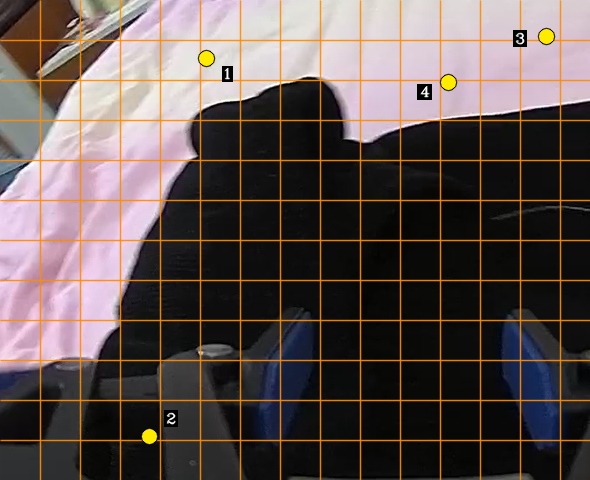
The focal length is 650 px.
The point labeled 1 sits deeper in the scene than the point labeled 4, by 25.3 centimeters.
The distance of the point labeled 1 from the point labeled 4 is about 33.0 centimeters.
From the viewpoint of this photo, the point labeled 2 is 8.8 centimeters away.
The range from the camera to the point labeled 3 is 37.5 centimeters.
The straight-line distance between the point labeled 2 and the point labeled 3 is 37.2 centimeters.
